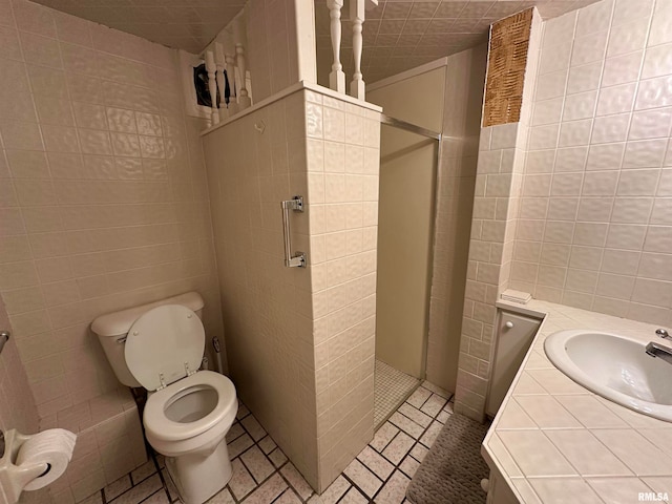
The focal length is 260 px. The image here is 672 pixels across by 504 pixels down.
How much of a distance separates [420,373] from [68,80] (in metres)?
2.65

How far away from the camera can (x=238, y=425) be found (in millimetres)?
1663

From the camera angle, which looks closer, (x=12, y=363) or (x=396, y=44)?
(x=12, y=363)

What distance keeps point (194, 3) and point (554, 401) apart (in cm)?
197

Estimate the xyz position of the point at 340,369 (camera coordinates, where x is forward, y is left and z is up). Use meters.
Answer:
(1.25, -0.02, -0.55)

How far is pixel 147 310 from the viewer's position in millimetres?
1417

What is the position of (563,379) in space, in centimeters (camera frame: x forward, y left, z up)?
(87, -74, -42)

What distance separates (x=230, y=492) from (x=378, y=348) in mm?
1380

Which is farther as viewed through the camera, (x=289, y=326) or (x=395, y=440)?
(x=395, y=440)

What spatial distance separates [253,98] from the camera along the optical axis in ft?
3.92

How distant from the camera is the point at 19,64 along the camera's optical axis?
110 centimetres

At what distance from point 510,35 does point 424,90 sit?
1.68 feet

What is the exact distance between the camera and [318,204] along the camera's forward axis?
3.33ft

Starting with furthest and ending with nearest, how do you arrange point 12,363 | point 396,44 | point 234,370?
point 234,370
point 396,44
point 12,363

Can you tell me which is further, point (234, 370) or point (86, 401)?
point (234, 370)

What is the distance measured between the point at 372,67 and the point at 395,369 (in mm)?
2189

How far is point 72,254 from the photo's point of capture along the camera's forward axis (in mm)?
1302

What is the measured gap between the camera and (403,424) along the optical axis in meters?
1.66

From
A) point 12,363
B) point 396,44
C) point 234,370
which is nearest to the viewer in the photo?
point 12,363

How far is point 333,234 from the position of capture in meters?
1.09

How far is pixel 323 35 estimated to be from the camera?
129 cm

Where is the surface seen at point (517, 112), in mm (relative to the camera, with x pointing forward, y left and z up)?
(1245, -851, 654)

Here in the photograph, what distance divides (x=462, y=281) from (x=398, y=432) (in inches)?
39.4
